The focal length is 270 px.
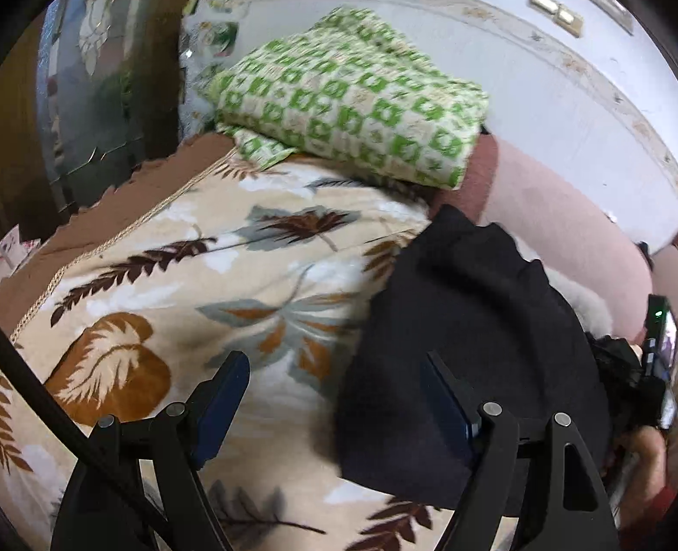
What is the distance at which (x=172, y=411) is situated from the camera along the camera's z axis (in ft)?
0.212

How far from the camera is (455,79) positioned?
0.456 meters

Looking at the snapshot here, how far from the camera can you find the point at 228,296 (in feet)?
0.827

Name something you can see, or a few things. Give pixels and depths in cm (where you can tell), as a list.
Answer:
- leaf-print blanket [214,271]: 27.3 cm
- white wall [574,102]
- dark wardrobe [75,102]
- black coat [469,340]: 17.7 cm
- green-and-white checked folded quilt [353,99]: 34.1 cm

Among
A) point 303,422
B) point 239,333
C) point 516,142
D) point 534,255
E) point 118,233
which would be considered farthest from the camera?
point 516,142

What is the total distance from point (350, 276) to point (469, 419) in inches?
9.92

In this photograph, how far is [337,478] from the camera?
155 millimetres

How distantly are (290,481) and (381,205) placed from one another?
0.400 m

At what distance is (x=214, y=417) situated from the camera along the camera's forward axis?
0.072 meters

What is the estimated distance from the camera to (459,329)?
18.3cm

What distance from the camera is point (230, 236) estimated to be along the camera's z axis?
31.3 cm

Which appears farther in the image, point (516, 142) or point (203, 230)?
point (516, 142)

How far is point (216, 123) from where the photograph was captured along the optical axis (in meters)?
0.458

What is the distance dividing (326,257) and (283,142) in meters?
0.273

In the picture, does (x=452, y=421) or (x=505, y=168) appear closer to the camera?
(x=452, y=421)

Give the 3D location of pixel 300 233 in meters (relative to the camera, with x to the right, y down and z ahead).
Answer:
(-0.051, -0.055, 0.347)

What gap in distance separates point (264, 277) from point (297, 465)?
19.3 cm

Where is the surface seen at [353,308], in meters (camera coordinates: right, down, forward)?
(0.015, 0.035, 0.284)
